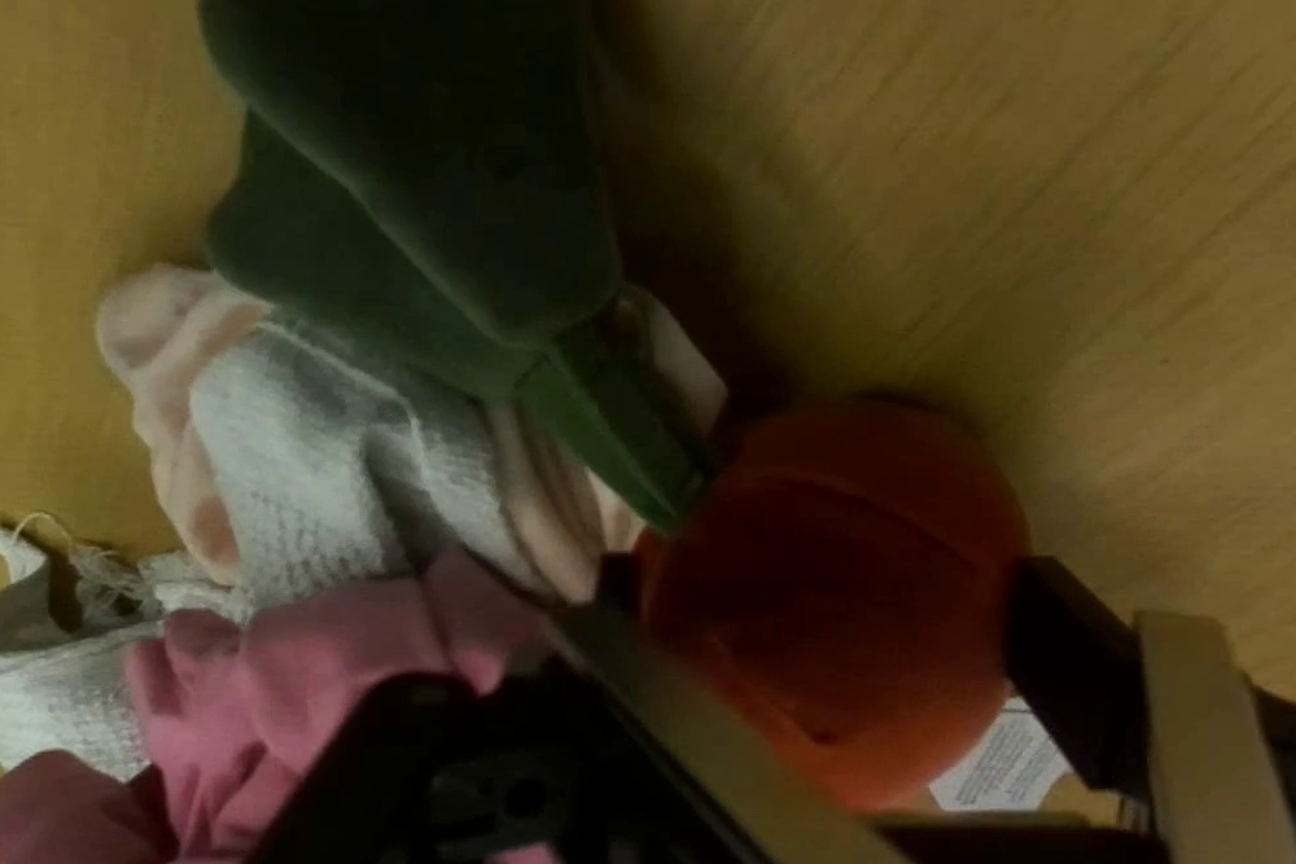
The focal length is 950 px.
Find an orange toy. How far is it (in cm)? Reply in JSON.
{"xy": [831, 574], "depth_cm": 15.9}
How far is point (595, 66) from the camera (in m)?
0.184
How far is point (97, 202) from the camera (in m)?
0.256
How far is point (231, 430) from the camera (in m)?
0.199
